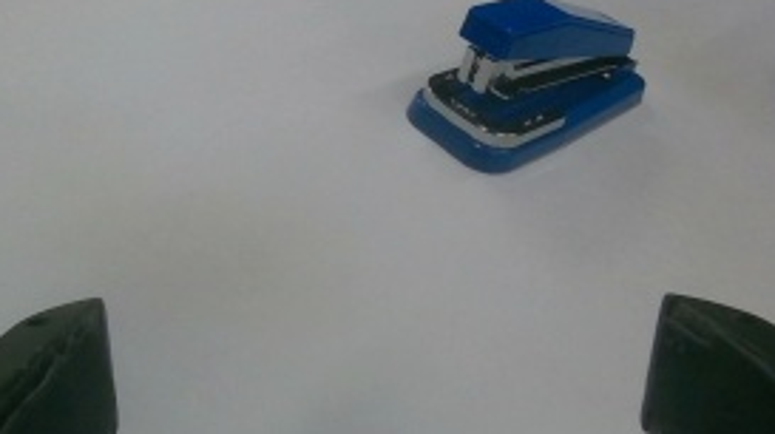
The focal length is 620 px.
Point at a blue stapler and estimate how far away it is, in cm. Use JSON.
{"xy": [546, 80], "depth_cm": 27.2}
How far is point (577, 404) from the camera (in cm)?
18.9
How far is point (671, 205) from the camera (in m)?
0.267
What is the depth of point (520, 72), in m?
0.265
